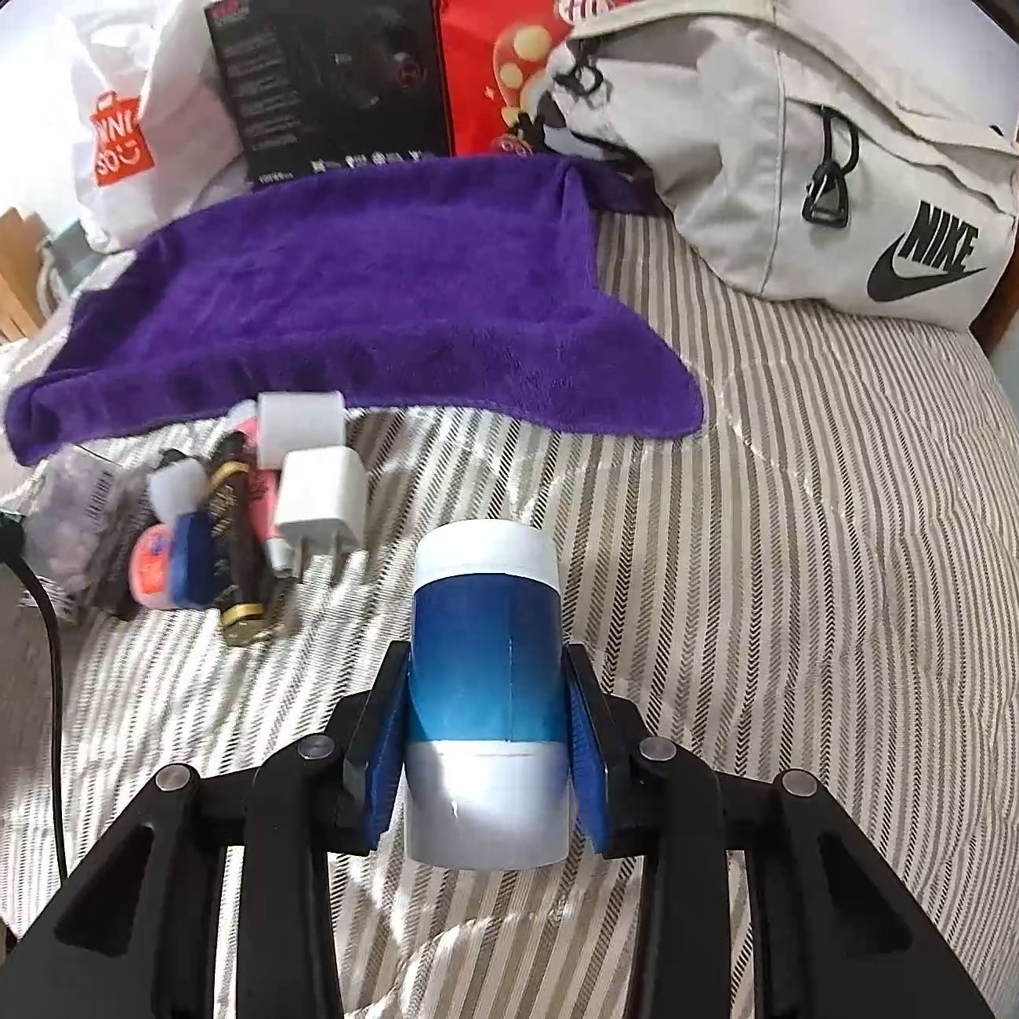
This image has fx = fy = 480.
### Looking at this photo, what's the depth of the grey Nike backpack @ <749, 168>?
0.157 meters

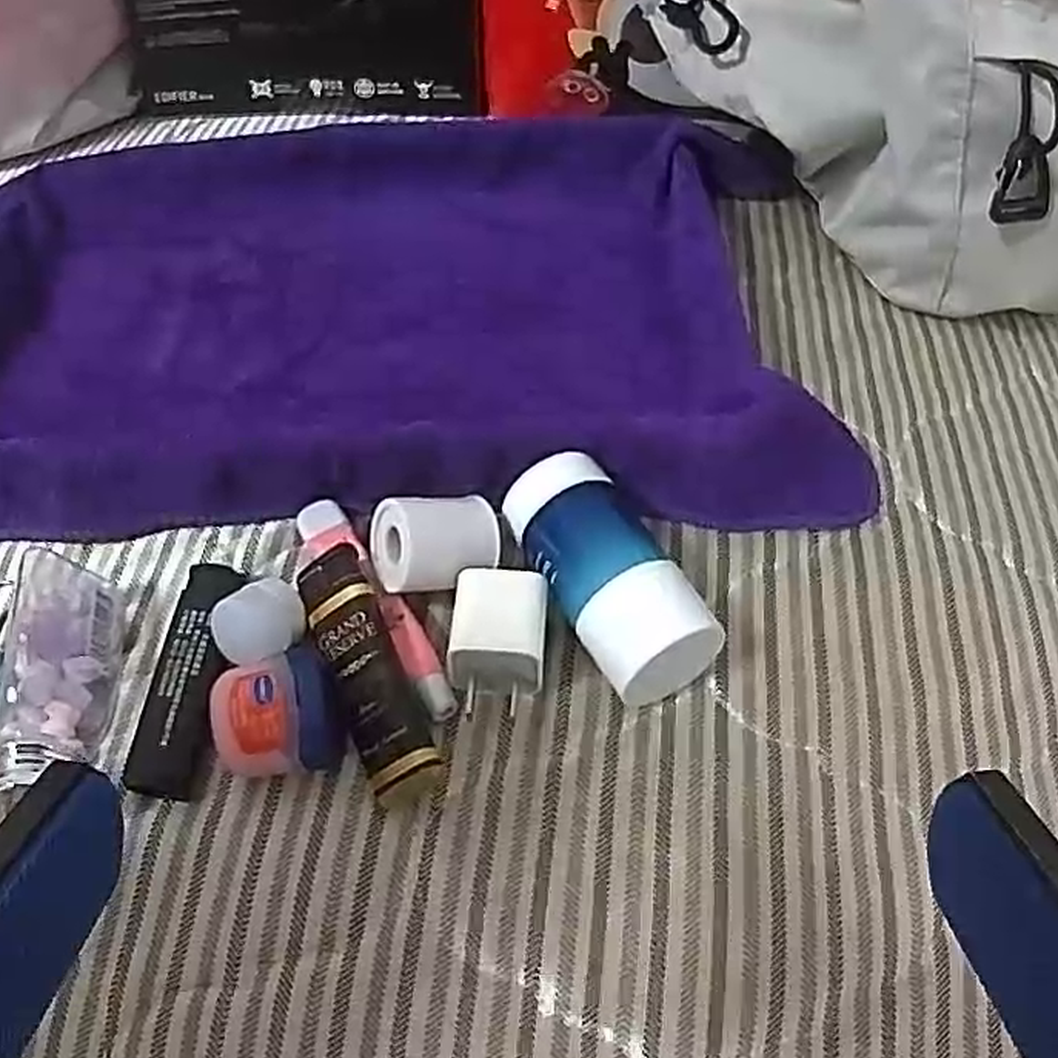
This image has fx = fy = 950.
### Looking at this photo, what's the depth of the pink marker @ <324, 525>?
0.306 meters

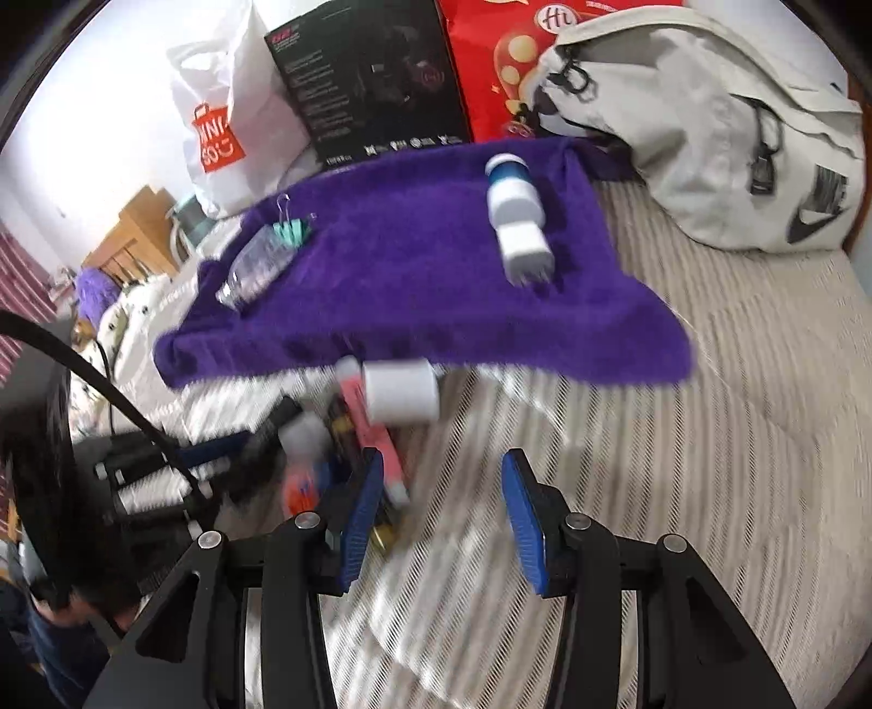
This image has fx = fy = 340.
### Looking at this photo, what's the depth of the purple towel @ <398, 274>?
0.225 meters

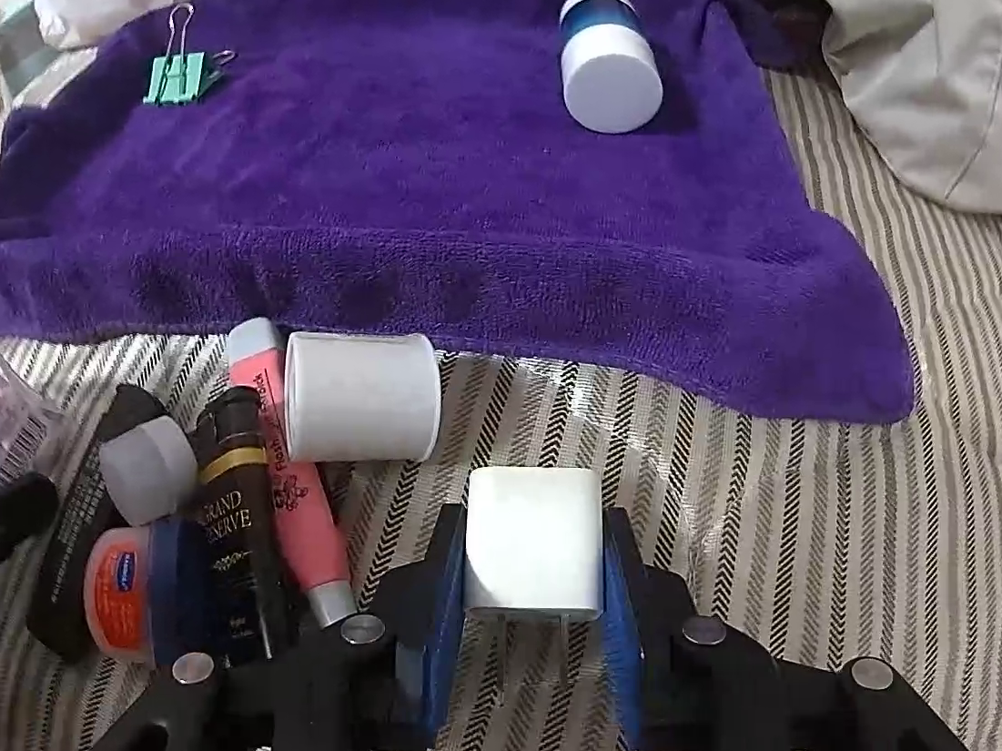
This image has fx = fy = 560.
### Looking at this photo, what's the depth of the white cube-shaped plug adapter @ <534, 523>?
0.103 meters

